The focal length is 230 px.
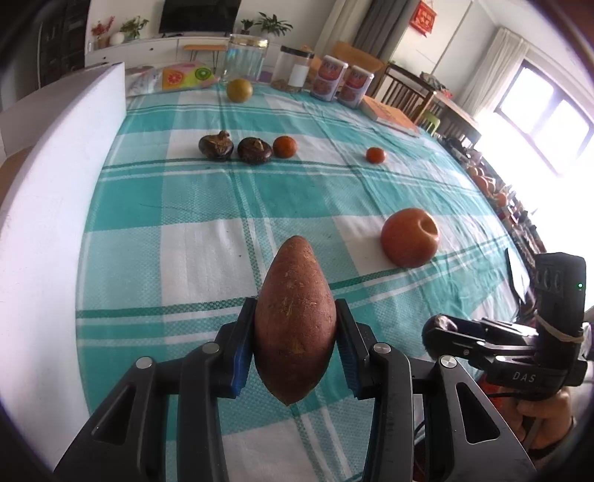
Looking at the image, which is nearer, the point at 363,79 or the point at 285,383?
the point at 285,383

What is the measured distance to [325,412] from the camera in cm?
13.5

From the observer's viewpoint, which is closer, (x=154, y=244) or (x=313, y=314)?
(x=313, y=314)

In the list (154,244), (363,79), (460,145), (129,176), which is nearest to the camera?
(154,244)

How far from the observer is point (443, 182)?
0.457 meters

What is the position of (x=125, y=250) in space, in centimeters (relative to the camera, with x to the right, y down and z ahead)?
(-14.2, 0.4, 15.5)

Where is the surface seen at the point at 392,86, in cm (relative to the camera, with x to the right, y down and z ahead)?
(103.0, -167.1, 181.0)

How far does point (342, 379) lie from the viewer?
154mm

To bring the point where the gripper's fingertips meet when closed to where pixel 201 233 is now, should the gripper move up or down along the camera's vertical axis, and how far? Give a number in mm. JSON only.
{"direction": "up", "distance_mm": 45}

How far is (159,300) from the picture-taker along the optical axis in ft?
0.479

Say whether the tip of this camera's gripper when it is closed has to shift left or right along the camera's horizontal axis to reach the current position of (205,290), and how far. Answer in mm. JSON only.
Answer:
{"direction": "left", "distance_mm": 67}

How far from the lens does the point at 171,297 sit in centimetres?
15.1

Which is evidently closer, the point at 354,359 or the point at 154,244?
the point at 354,359

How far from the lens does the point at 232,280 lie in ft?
0.575

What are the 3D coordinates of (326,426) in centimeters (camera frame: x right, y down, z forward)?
(2.4, 13.4, 12.9)

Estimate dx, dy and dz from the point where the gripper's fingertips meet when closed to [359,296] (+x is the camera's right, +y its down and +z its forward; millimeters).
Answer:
(61, 12, 72)

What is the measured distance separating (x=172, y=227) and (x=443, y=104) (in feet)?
11.555

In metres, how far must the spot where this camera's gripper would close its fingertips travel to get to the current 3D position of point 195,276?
0.085

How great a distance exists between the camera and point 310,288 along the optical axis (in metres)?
0.096

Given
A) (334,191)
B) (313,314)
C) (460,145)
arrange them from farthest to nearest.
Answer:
(460,145), (334,191), (313,314)

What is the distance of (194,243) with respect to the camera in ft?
0.595

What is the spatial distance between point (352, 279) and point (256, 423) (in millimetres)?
151

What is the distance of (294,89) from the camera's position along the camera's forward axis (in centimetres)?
46.2

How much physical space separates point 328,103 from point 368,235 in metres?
0.429

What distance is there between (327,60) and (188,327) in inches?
23.30

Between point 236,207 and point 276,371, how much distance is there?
0.548 feet

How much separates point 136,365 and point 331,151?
0.360m
